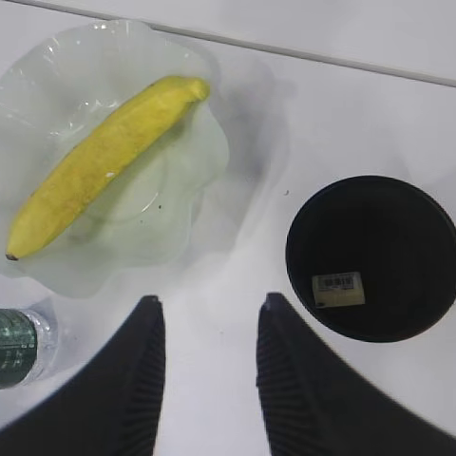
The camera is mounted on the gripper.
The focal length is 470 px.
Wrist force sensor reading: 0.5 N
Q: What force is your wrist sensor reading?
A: 0.5 N
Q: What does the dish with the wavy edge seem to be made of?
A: It looks like translucent glass or plastic.
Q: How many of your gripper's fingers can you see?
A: Two fingers
Q: What's the z-distance of the spot at pixel <340, 289> from the camera? Use millimeters.
A: 308
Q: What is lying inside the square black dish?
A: The black dish is round, not square, and a small pale item with a barcode lies inside it.
